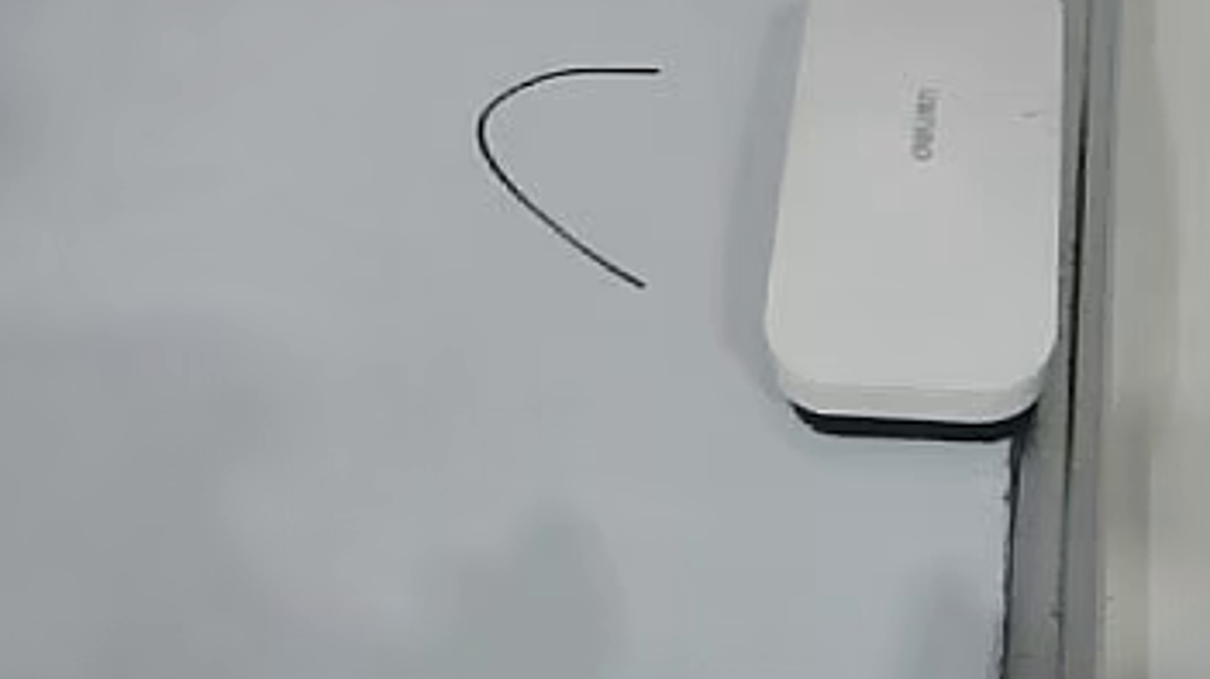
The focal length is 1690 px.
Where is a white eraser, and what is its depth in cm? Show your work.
Pixel: (911, 308)
Edges: (780, 197), (1059, 206)
Span in the image = √((1059 − 780)² + (206 − 197)²) = 279 px
Physical span ≈ 6.0 cm
Depth = focal length × physical span / span in the image = 1690 × 6.0 / 279 = 36.3 cm
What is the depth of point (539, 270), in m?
0.390
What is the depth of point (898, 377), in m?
0.341
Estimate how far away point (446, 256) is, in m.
0.393
